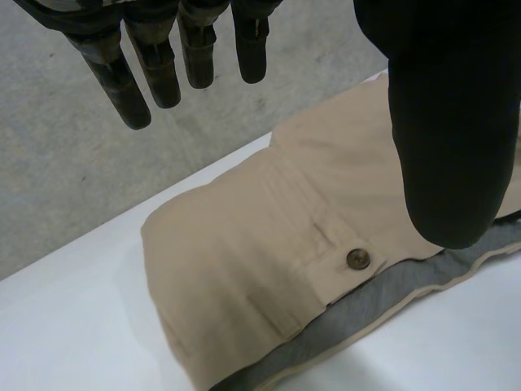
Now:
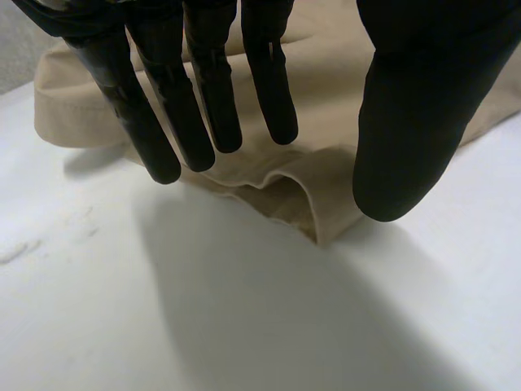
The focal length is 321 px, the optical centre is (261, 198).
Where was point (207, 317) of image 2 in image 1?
out of view
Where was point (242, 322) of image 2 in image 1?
out of view
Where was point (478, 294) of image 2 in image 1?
out of view
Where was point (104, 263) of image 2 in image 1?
out of view
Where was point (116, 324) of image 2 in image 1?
out of view
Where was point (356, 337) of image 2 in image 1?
out of view
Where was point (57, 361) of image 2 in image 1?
out of view
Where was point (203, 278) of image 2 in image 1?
out of view
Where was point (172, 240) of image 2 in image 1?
out of view
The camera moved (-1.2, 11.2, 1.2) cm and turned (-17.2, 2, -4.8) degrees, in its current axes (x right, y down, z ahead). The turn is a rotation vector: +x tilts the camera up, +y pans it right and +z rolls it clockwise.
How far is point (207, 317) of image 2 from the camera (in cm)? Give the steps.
Match in image 1: out of view, so can't triangulate
Depth ≈ 11.8 cm
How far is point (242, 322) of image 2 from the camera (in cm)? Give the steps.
Match in image 1: out of view, so can't triangulate
Depth ≈ 11.2 cm
